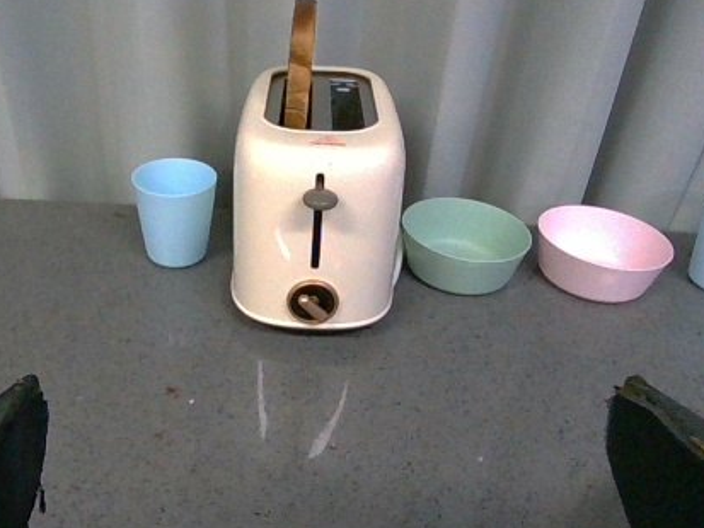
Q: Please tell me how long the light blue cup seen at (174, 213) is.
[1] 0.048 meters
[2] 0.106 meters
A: [2]
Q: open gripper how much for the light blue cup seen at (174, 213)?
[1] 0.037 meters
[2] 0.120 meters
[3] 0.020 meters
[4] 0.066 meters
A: [4]
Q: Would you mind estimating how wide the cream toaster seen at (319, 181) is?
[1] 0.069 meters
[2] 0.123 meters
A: [2]
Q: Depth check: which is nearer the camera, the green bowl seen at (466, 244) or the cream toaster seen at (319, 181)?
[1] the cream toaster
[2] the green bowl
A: [1]
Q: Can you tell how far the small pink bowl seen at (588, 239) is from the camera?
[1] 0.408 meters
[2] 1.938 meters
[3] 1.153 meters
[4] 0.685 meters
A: [4]
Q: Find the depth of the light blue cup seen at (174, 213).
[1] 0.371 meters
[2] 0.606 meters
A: [2]
